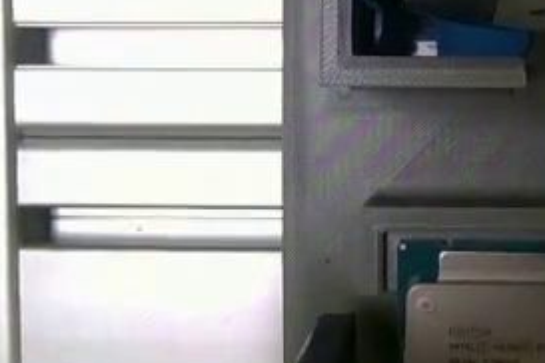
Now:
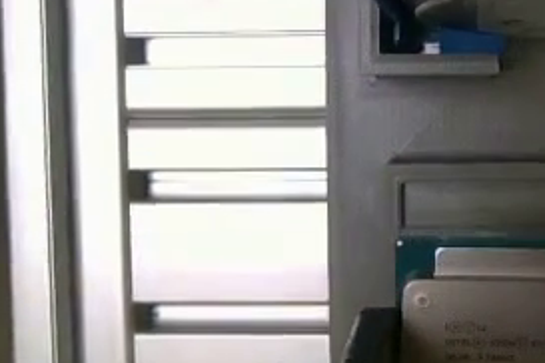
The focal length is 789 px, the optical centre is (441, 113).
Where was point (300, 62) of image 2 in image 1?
[248, 65]
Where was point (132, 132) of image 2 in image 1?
[24, 154]
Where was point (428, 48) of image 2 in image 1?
[421, 49]
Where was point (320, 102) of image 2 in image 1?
[274, 119]
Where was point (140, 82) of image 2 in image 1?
[35, 88]
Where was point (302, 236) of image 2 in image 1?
[247, 292]
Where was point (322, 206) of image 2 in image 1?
[275, 255]
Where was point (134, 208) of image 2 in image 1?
[26, 253]
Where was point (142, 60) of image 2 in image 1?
[41, 59]
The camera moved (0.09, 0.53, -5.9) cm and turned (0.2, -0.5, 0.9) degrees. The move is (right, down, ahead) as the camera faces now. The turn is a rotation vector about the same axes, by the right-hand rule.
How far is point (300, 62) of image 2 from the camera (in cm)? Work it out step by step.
In image 1: (248, 65)
Lens distortion: small
Without the rotation = (248, 65) rotated by (-0.2, 0.5, -0.9) degrees = (255, 71)
Disparity in x = 255 − 300 = -45 px
Pixels from centre = 255 − 441 = -186 px
Depth = (focal length × move right − pixels from centre × move ahead) ÷ disparity = (789 × 0.09 − (-186) × (-5.9)) ÷ (-45) = (71.01 − 1097.4) ÷ (-45) = -1026.39 ÷ (-45) = 22.8 cm
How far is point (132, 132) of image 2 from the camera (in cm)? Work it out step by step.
In image 1: (24, 154)
Lens distortion: small
Without the rotation = (24, 154) rotated by (-0.2, 0.5, -0.9) degrees = (33, 163)
Disparity in x = 33 − 132 = -99 px
Pixels from centre = 33 − 441 = -408 px
Depth = (focal length × move right − pixels from centre × move ahead) ÷ disparity = (789 × 0.09 − (-408) × (-5.9)) ÷ (-99) = (71.01 − 2407.2) ÷ (-99) = -2336.19 ÷ (-99) = 23.6 cm
